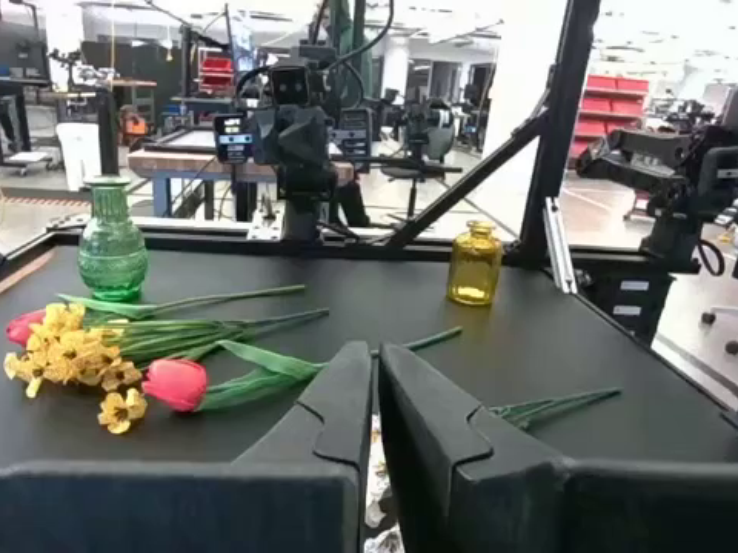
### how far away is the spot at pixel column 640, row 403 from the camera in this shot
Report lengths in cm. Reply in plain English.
Measured from the camera, the spot at pixel column 640, row 403 is 46 cm away.

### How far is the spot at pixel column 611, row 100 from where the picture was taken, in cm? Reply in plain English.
Along the camera's viewing axis, the spot at pixel column 611, row 100 is 457 cm out.

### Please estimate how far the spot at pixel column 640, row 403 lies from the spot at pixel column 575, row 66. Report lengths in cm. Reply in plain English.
From the spot at pixel column 640, row 403 to the spot at pixel column 575, row 66 it is 49 cm.

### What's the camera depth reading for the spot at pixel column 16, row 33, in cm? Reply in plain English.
The image puts the spot at pixel column 16, row 33 at a depth of 411 cm.

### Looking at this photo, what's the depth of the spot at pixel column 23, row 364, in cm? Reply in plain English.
In camera coordinates, the spot at pixel column 23, row 364 has a depth of 37 cm.

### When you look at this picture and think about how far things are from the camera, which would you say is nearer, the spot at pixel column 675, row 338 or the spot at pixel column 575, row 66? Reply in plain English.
Of the two, the spot at pixel column 675, row 338 and the spot at pixel column 575, row 66, the one nearest the camera is the spot at pixel column 575, row 66.

